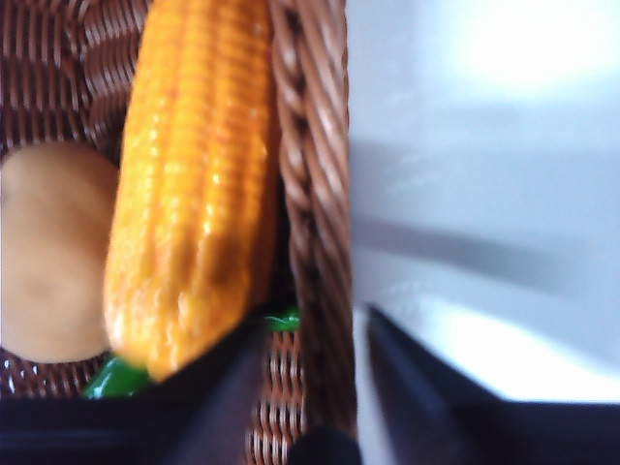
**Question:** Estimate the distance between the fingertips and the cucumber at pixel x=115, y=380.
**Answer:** 8.5 centimeters from the fingertips.

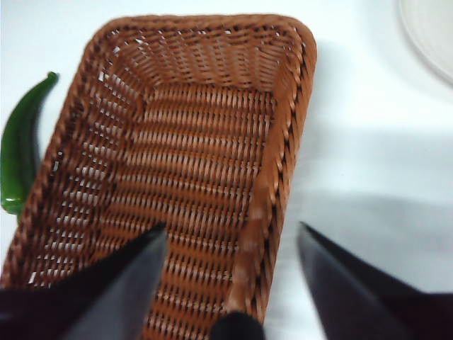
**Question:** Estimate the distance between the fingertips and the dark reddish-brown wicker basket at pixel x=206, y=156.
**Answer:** 15.5 centimeters from the fingertips.

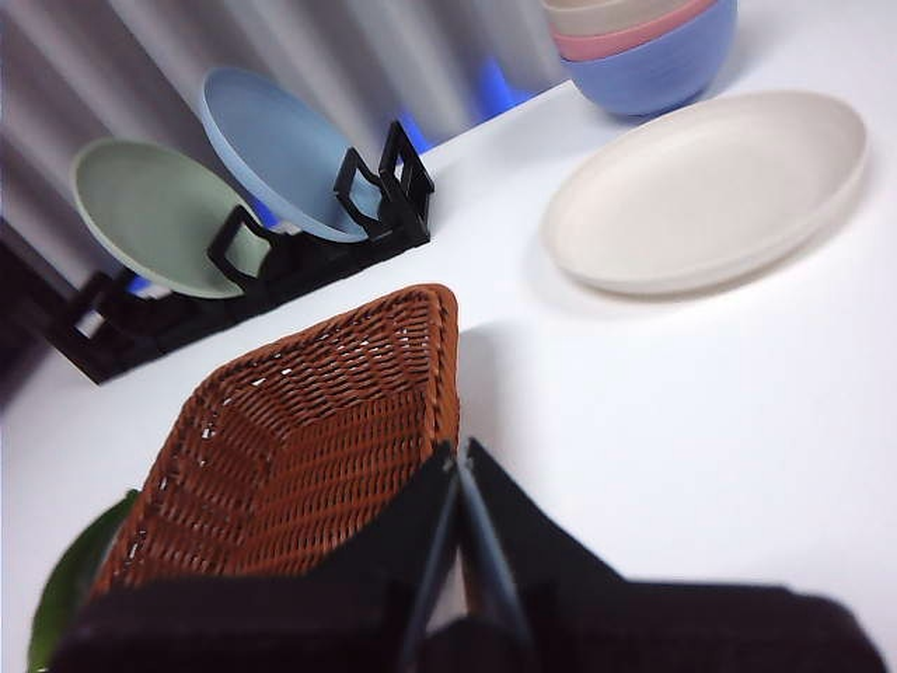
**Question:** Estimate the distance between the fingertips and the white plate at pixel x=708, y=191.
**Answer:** 37.3 centimeters from the fingertips.

